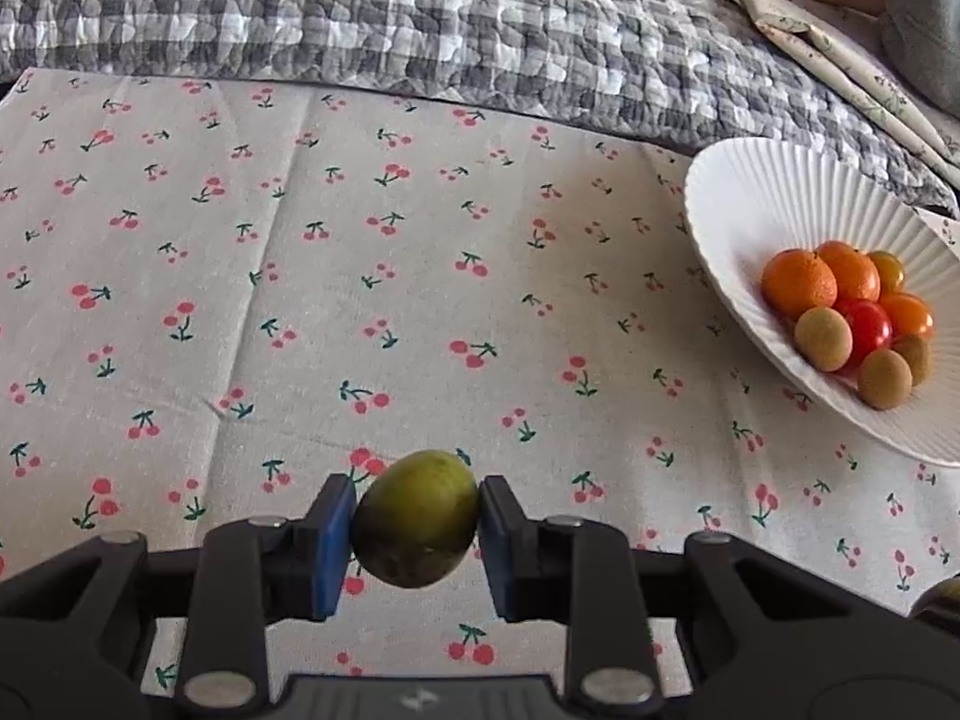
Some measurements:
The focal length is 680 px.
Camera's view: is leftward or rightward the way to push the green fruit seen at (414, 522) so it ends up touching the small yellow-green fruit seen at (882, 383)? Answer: rightward
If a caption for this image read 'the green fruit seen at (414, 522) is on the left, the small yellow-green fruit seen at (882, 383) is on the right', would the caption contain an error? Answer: no
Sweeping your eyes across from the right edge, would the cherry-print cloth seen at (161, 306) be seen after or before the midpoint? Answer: after
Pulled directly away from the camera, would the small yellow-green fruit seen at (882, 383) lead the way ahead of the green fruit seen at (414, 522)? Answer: yes
